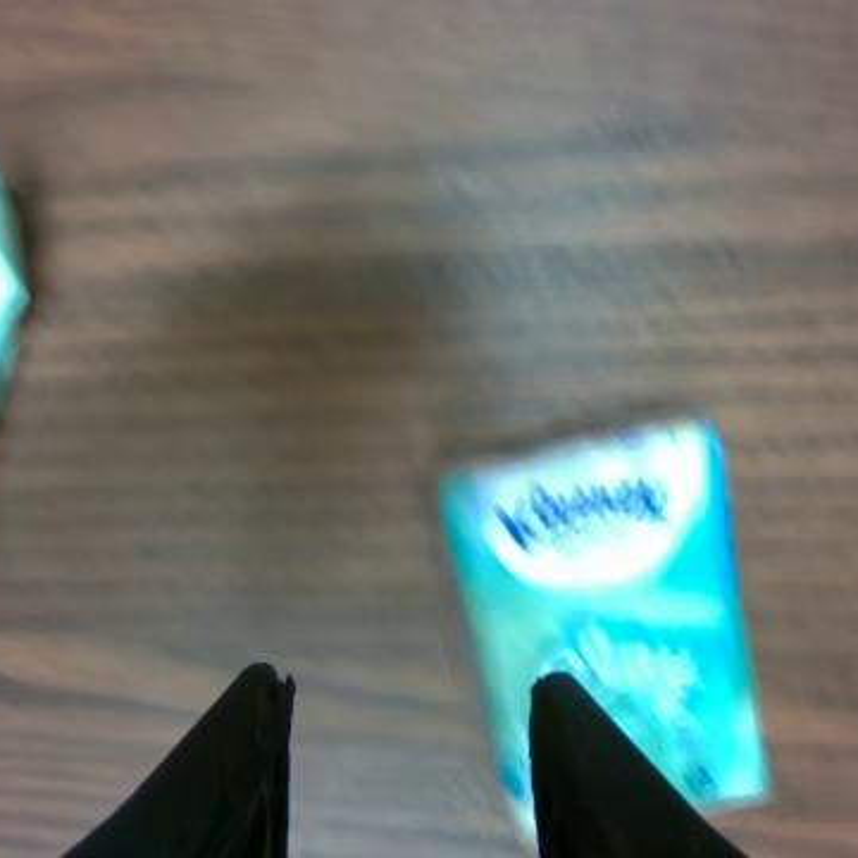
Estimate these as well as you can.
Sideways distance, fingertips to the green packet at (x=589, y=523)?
right 3 centimetres
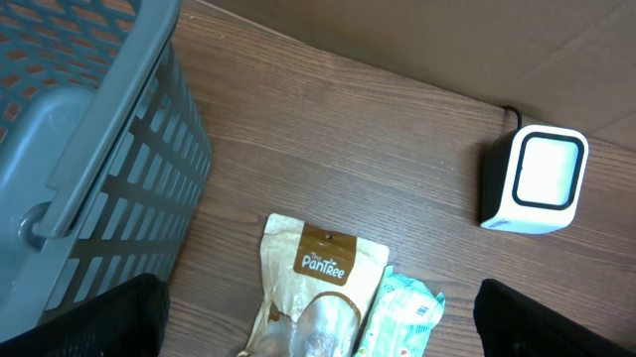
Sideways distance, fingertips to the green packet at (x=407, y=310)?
right 10 centimetres
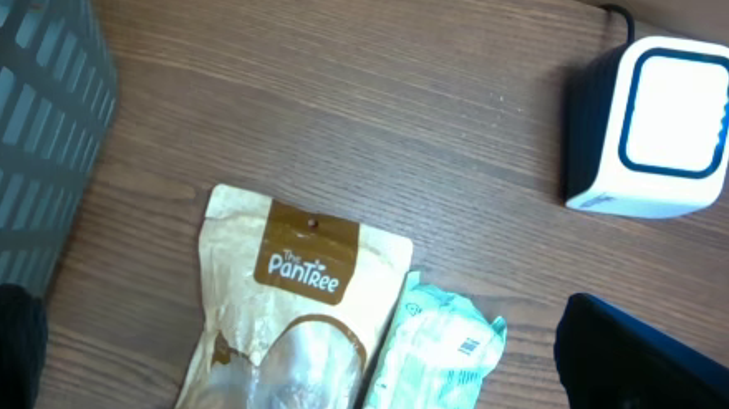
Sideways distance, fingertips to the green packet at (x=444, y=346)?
right 10 centimetres
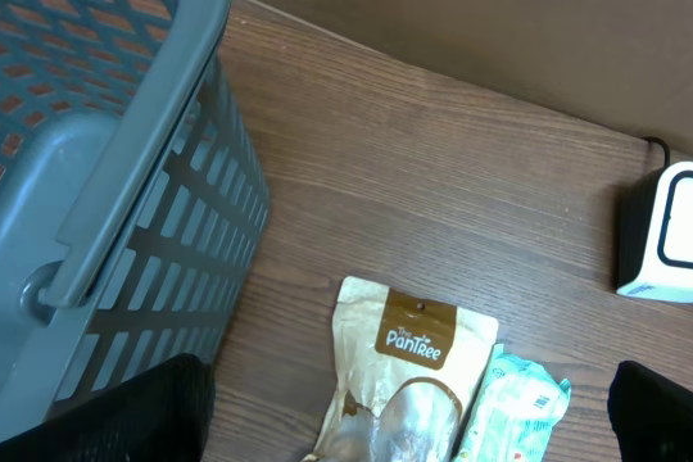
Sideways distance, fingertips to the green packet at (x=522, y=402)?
right 10 centimetres
